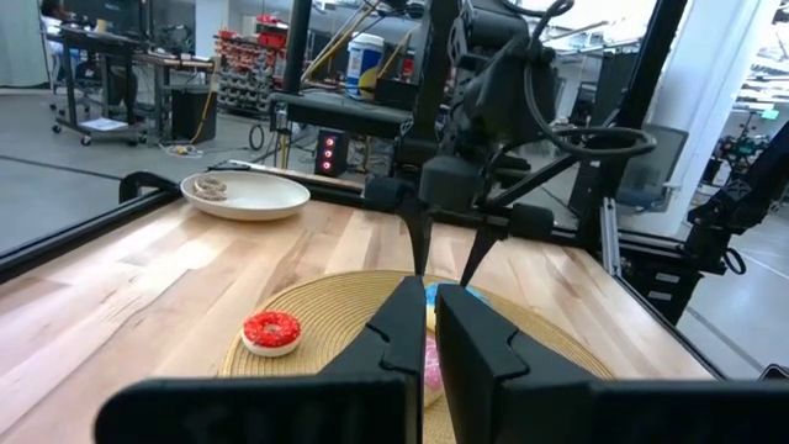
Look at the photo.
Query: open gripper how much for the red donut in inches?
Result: ~1.8 inches
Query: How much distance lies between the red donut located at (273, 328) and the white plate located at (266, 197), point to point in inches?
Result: ~15.7 inches
